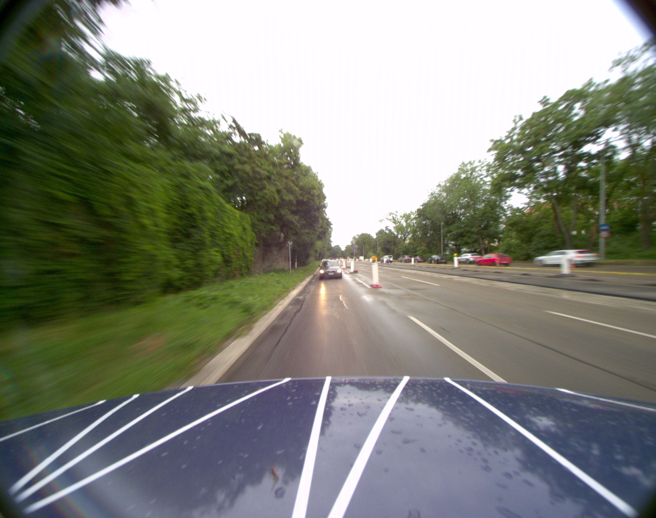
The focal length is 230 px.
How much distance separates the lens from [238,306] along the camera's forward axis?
6367mm

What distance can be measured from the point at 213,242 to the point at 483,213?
1606 inches

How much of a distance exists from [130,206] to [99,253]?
1411 mm

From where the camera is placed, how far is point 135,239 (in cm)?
578

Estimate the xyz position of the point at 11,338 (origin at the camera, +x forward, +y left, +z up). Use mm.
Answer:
(4281, 5899, -1435)

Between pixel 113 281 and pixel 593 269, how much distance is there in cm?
2643

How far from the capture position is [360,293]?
10.4 metres

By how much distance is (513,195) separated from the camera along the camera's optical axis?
36.9m

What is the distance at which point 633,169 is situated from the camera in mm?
20349

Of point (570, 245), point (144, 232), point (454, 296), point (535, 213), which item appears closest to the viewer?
point (144, 232)

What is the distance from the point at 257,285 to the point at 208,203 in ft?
13.1

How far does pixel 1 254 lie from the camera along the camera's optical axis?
3.90m

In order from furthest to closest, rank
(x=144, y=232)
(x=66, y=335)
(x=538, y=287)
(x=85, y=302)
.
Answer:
1. (x=538, y=287)
2. (x=144, y=232)
3. (x=85, y=302)
4. (x=66, y=335)

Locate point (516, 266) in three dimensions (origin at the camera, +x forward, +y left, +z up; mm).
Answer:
(21125, -17134, -501)

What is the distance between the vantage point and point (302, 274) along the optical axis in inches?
818

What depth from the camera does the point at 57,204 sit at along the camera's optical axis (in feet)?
15.0

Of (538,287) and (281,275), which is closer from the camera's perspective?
(538,287)

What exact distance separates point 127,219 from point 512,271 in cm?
2266

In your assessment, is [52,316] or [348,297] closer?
[52,316]

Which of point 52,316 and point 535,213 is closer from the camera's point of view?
point 52,316

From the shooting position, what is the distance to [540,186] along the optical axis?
90.6 feet

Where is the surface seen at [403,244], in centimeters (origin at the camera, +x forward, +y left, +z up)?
(7078, -2273, 536)

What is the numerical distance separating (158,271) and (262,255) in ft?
41.2
